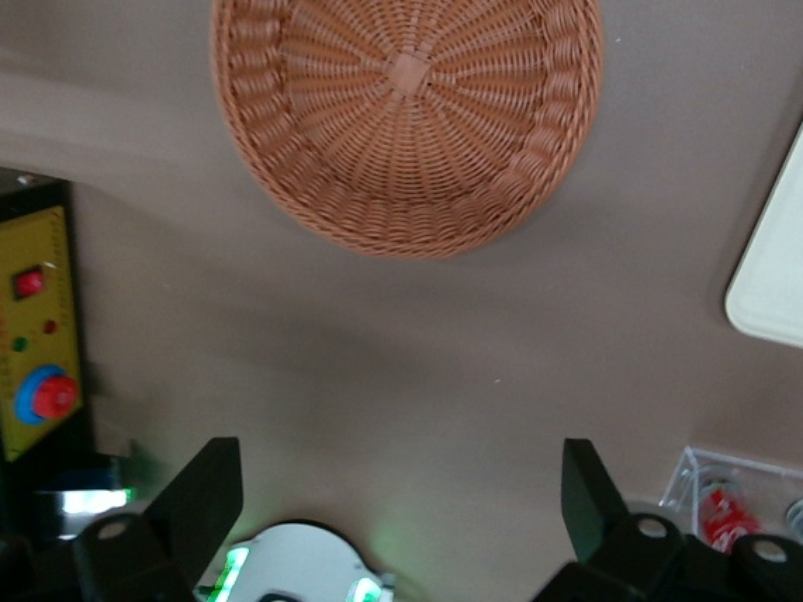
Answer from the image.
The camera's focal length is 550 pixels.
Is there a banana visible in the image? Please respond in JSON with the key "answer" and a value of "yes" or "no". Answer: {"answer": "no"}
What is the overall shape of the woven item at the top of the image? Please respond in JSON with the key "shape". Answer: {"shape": "round"}
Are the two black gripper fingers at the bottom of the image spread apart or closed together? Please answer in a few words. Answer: Spread apart
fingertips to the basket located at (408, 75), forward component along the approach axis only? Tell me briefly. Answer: Looks like 0.317 metres.
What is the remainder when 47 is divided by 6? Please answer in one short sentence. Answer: The remainder is 5.
